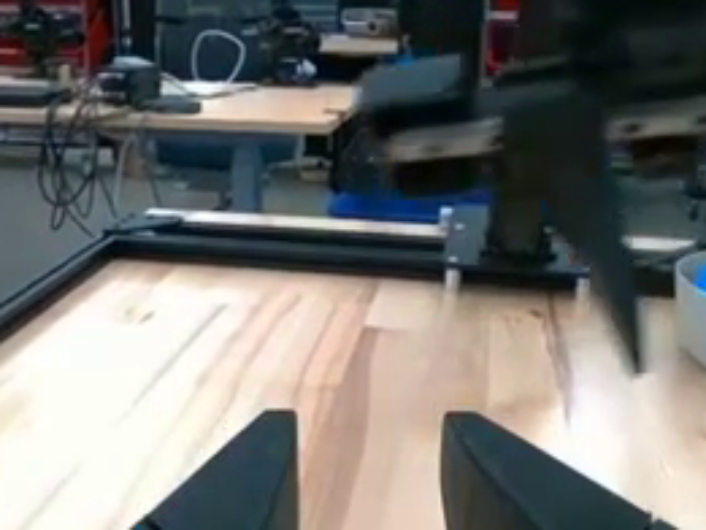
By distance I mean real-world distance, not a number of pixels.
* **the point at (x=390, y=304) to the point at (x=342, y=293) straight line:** 5.0 cm
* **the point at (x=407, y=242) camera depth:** 85.6 cm
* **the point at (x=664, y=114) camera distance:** 26.4 cm
